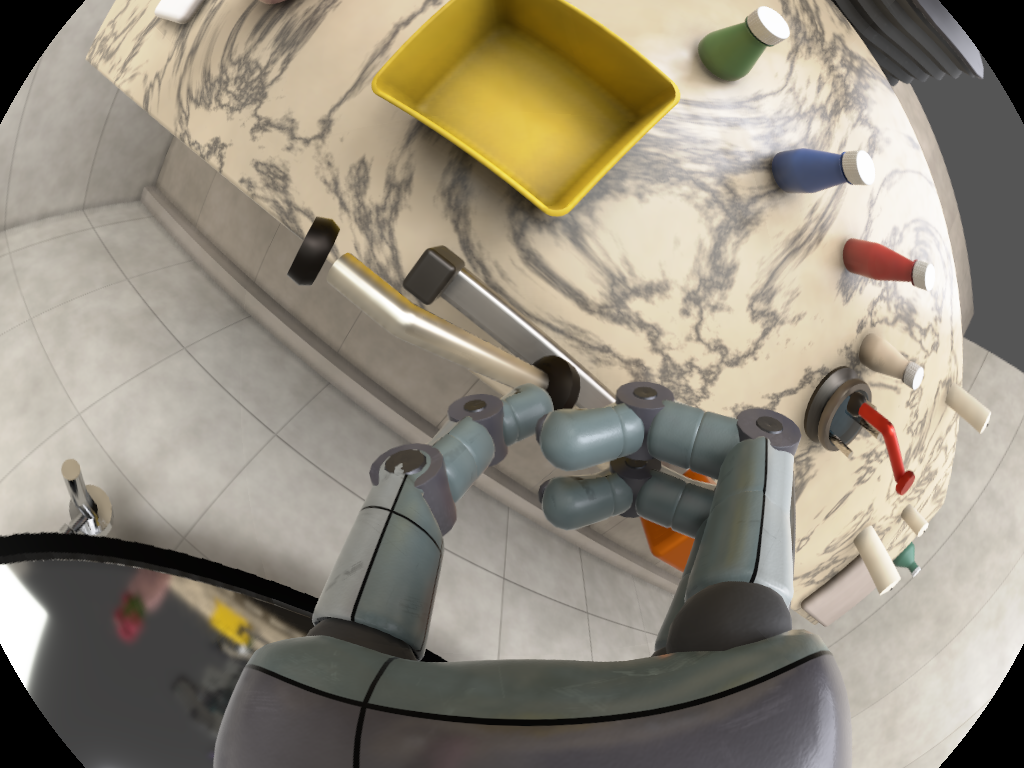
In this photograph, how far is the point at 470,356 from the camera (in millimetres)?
155

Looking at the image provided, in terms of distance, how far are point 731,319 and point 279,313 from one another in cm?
141.6

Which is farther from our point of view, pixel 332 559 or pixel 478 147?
pixel 332 559

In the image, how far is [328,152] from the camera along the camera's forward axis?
0.228 m

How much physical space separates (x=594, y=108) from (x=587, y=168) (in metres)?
0.055

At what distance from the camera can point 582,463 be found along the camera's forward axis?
0.079 meters

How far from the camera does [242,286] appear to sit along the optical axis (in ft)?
3.423

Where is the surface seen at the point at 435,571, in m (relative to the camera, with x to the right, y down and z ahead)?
(-0.016, 0.039, 0.063)

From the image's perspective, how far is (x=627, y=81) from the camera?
0.553 ft

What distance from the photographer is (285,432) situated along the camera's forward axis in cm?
90.6

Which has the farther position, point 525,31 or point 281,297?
point 281,297

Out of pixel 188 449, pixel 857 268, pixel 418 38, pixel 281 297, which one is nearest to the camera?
pixel 418 38

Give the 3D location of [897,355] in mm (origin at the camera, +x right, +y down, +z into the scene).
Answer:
(448, -33, 219)

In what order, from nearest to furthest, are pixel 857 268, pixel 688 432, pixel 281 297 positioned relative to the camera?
pixel 688 432 < pixel 857 268 < pixel 281 297

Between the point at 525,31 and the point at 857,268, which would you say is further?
the point at 857,268

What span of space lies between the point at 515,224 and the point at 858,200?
0.395 m

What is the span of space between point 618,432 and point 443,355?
3.65 inches

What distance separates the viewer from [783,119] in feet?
0.614

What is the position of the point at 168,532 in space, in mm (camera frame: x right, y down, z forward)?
(-762, 329, 442)

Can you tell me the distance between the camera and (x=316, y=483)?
2.859 ft

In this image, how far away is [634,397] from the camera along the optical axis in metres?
0.086

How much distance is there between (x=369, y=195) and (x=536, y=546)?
1.407 meters

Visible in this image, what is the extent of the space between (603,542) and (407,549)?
175.3cm
